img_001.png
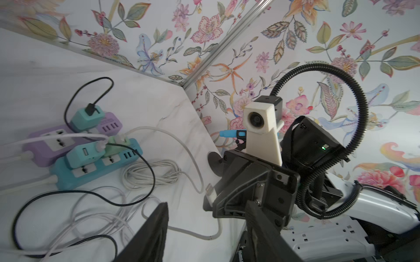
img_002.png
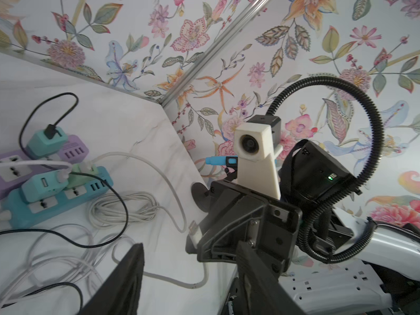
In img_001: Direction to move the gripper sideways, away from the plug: right.
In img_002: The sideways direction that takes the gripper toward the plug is left.
